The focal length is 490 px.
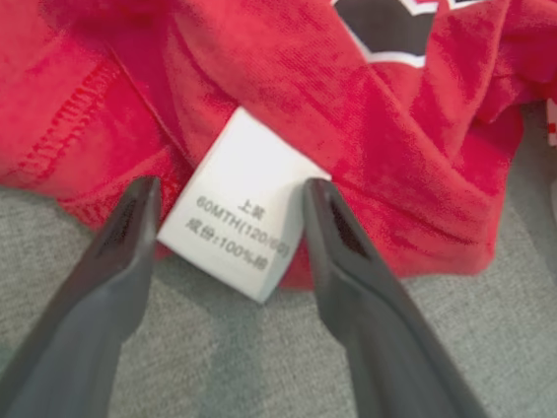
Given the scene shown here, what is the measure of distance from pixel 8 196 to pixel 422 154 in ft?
0.302

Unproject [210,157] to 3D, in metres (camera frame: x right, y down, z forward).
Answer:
(-0.014, -0.011, 0.101)

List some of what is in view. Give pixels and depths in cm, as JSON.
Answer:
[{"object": "jersey", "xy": [221, 6], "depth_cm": 9.5}, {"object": "white care label", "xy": [236, 206], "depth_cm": 10.3}]

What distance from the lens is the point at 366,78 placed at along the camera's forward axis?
0.347 feet

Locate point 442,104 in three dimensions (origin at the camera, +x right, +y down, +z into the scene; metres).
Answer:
(0.046, -0.030, 0.139)

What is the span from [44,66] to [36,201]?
1.23 inches

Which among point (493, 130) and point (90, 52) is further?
point (493, 130)

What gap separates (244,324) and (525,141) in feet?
0.479

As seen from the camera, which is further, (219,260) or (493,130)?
(493,130)

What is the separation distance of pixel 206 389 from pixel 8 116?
7.6cm

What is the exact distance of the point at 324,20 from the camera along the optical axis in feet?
0.327

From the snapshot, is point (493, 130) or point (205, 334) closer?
point (205, 334)

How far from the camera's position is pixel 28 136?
9.6 cm

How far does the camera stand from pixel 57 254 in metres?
0.101

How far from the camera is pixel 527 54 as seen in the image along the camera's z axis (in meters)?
0.153

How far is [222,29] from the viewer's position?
3.77 inches

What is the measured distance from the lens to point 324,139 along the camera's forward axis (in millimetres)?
110

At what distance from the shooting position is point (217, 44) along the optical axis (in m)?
0.097
